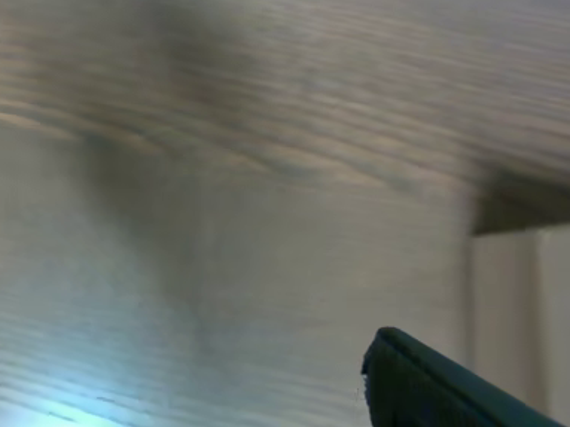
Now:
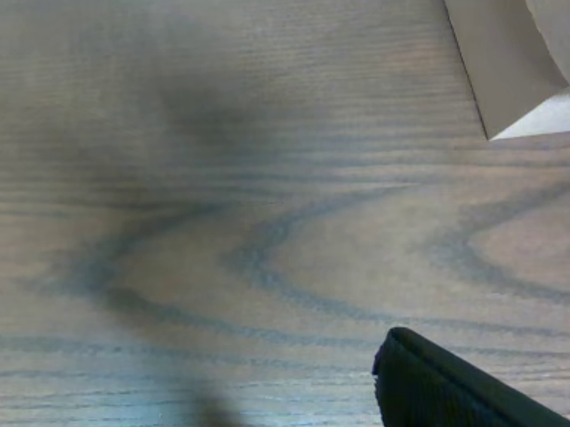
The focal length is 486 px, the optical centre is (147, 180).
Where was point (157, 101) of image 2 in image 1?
[190, 323]
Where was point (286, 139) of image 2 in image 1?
[301, 395]
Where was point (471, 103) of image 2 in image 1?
hidden
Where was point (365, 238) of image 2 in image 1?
out of view
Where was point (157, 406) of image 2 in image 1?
out of view
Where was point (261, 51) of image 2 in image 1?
[298, 294]
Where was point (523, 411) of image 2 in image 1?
on the gripper
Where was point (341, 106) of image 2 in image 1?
[356, 374]
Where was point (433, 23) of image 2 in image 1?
[456, 308]
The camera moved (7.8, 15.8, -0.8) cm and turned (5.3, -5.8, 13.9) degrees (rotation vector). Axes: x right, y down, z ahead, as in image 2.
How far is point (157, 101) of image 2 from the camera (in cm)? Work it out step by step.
Match in image 1: (190, 323)
Lens distortion: small
Without the rotation = (190, 323) rotated by (-5.3, 5.8, -13.9) degrees = (283, 354)
Disparity in y = 354 - 101 = 253 px
Pixels from centre = 354 - 180 = 174 px
Depth = (focal length * move down - pixels from centre * move ahead) / disparity = (486 * 15.8 - 174 * (-0.8)) / 253 = (7678.8 - (-139.2)) / 253 = 7818 / 253 = 30.9 cm
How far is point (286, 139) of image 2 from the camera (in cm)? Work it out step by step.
Match in image 1: (301, 395)
Lens distortion: small
Without the rotation = (301, 395) rotated by (-5.3, 5.8, -13.9) degrees = (423, 408)
Disparity in y = 408 - 139 = 269 px
Pixels from centre = 408 - 180 = 228 px
Depth = (focal length * move down - pixels from centre * move ahead) / disparity = (486 * 15.8 - 228 * (-0.8)) / 269 = (7678.8 - (-182.4)) / 269 = 7861.2 / 269 = 29.2 cm
